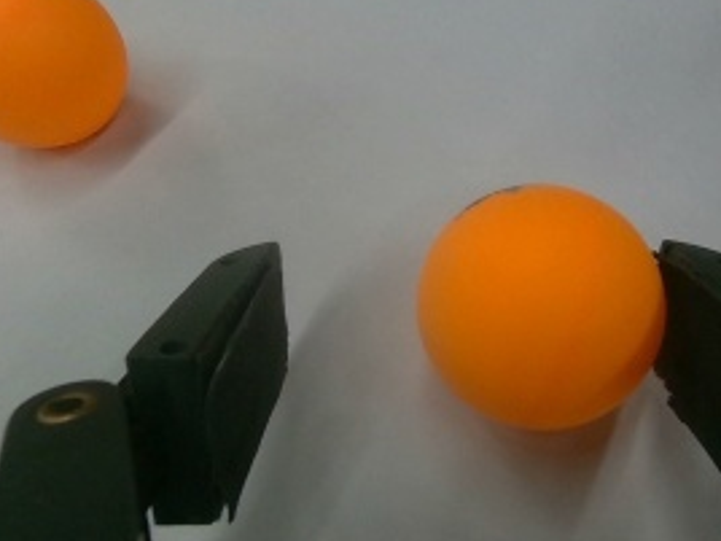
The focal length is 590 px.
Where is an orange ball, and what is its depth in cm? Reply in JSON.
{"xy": [542, 300], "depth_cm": 8.1}
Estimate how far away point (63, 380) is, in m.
0.110
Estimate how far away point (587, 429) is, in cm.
10.8
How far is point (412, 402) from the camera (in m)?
0.110
